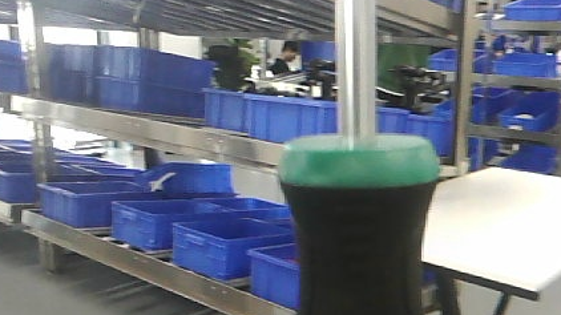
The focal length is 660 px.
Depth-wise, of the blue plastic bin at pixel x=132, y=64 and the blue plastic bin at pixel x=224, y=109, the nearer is the blue plastic bin at pixel x=224, y=109.
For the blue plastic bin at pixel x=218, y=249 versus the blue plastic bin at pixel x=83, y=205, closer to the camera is the blue plastic bin at pixel x=218, y=249.
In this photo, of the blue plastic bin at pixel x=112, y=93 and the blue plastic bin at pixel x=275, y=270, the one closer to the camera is the blue plastic bin at pixel x=275, y=270.
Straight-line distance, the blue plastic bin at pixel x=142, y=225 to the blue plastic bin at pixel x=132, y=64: 805mm.
